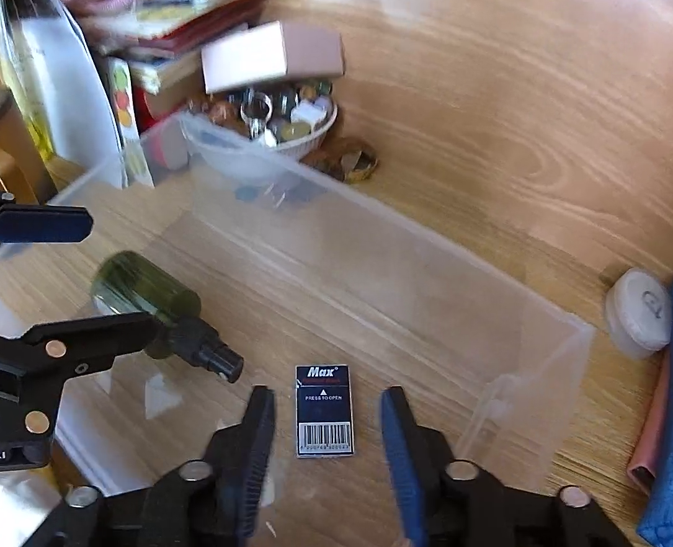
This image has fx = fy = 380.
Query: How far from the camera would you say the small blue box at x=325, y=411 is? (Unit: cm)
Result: I'd say 17.4cm.
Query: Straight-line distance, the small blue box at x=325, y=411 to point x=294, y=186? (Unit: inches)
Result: About 4.5in.
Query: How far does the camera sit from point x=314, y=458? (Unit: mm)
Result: 171mm.
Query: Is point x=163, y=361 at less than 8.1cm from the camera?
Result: No
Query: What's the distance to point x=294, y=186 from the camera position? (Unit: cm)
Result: 19.3cm, roughly.
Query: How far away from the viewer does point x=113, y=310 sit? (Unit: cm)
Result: Maybe 16.1cm.
